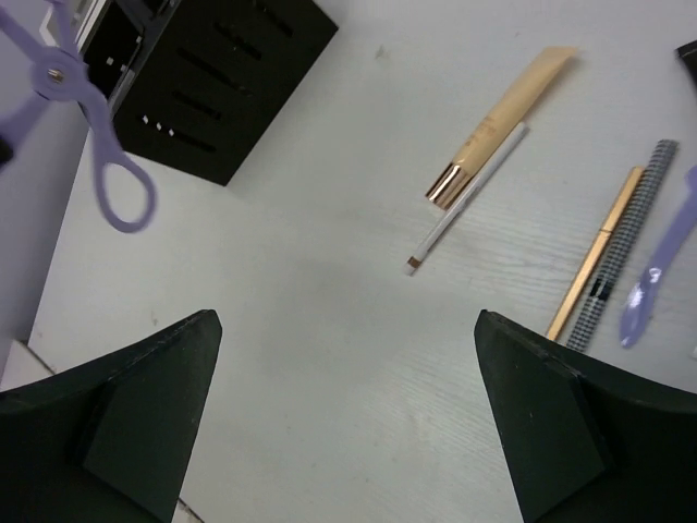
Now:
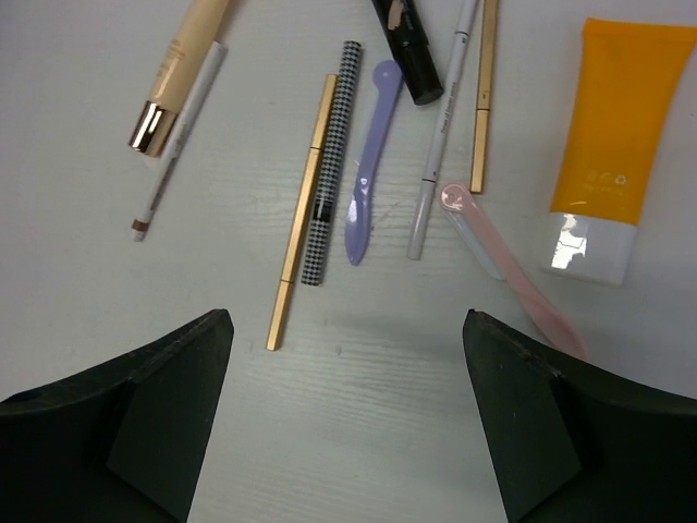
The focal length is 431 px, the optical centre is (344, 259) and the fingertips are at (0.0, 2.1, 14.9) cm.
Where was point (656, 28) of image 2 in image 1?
out of view
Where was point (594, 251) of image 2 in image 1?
out of view
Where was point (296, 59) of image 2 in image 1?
[601, 148]
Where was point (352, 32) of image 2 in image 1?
[670, 131]
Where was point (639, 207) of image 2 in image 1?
out of view
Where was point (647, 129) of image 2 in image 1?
out of view
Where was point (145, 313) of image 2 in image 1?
[399, 336]
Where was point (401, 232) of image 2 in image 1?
[685, 329]
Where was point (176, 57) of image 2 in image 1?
[485, 131]
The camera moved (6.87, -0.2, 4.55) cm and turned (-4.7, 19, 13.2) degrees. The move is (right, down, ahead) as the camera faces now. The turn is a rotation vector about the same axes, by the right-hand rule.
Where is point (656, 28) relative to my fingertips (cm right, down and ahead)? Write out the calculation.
Same point in image 1: out of view, so can't triangulate
Estimated depth ≈ 18.2 cm
Right of the camera ≈ 13.4 cm
Down from the camera ≈ -9.9 cm
From the fingertips = (right, down, depth) - fingertips = (13.4, -9.9, 18.2) - (0.0, 2.1, 14.9) = (13.4, -12.0, 3.3) cm
If I closed now, would that point be between the fingertips? no
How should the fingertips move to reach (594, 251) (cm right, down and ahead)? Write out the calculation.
Same point in image 1: out of view, so can't triangulate
Estimated depth ≈ 18.3 cm
Right of the camera = (x - centre x) · depth / focal length = (594 - 344) · 18.3 / 431 = 10.6 cm
Down from the camera = (y - centre y) · depth / focal length = (251 - 259) · 18.3 / 431 = -0.3 cm
From the fingertips = (right, down, depth) - fingertips = (10.6, -0.3, 18.3) - (0.0, 2.1, 14.9) = (10.6, -2.4, 3.4) cm
If I closed now, would that point be between the fingertips? no
